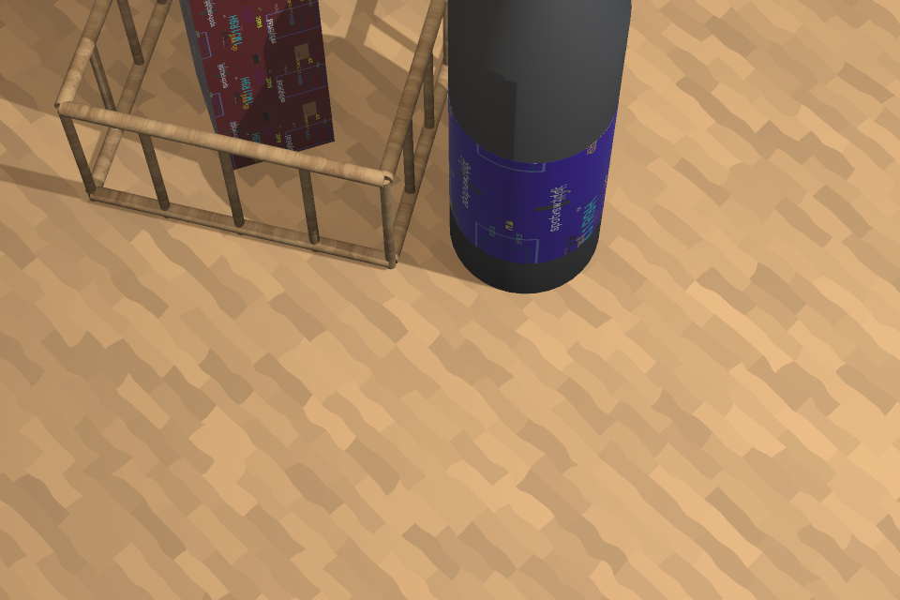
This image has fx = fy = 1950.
**I want to know how far the spot at pixel (384,176) is from the camera.
1. 68.5 cm
2. 103.3 cm
3. 155.8 cm
4. 234.9 cm**
2.

**How far does the spot at pixel (407,482) lie from the point of view of this shot?
1. 214.4 cm
2. 107.3 cm
3. 428.2 cm**
2.

**Which would the camera see as farther away: the spot at pixel (429,59) or the spot at pixel (565,20)?
1. the spot at pixel (429,59)
2. the spot at pixel (565,20)**
1.

**What's the depth to the spot at pixel (288,146)?
1. 225.1 cm
2. 115.2 cm
3. 440.0 cm
4. 58.9 cm**
2.

**How far from the camera would you say the spot at pixel (129,83) is?
1. 117.0 cm
2. 50.8 cm
3. 77.1 cm**
1.

**Could you estimate how far the spot at pixel (518,409) is from the camera?
1. 109.1 cm
2. 62.8 cm**
1.

